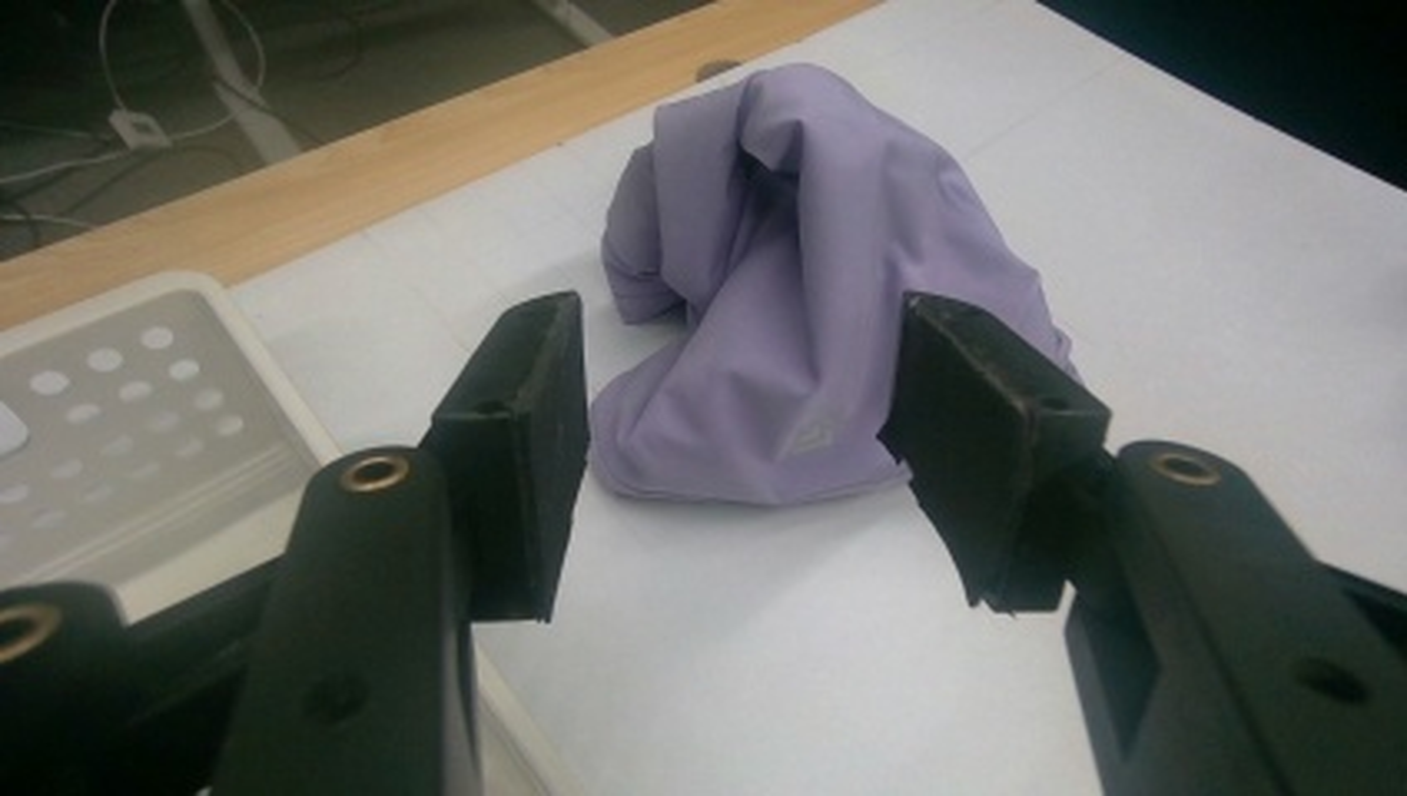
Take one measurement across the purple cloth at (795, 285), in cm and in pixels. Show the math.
True size ≈ 17.4 cm
Opposite edges: (612, 285), (1036, 285)
Size in pixels = 1036 − 612 = 424 px
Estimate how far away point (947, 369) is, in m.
0.096
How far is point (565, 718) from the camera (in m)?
0.237
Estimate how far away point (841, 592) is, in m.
0.272
